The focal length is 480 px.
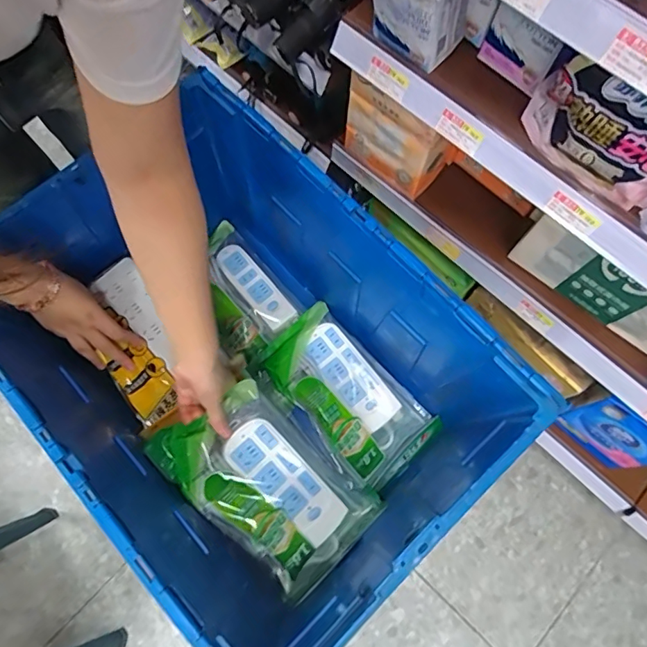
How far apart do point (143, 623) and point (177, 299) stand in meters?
0.934

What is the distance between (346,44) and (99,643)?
3.843 ft

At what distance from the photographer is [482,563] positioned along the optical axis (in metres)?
1.105

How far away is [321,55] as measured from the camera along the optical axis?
72.3 cm

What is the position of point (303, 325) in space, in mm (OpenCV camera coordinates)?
(-33, 4, 771)

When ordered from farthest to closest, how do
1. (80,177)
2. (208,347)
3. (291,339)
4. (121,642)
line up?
(121,642), (291,339), (80,177), (208,347)

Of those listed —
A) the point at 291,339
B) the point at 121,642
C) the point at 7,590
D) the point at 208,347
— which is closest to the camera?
the point at 208,347

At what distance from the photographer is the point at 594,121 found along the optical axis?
0.484 m

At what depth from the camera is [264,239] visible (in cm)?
83.0

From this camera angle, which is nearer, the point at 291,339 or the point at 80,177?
the point at 80,177

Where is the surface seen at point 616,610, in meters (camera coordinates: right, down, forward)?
(0.644, 0.630, 1.060)

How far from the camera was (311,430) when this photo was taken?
2.421ft

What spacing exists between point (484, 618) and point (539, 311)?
727 millimetres

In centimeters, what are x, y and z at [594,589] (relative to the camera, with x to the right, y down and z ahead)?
(60.3, 59.0, 107.3)

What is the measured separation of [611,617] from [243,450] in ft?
3.227

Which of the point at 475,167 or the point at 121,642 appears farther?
the point at 121,642

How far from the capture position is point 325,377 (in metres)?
0.742

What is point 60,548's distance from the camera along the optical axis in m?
1.114

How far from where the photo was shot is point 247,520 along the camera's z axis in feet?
1.986

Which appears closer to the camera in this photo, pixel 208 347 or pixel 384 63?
pixel 208 347

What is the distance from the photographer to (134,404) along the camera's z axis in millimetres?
658

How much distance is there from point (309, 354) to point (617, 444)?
0.614 m
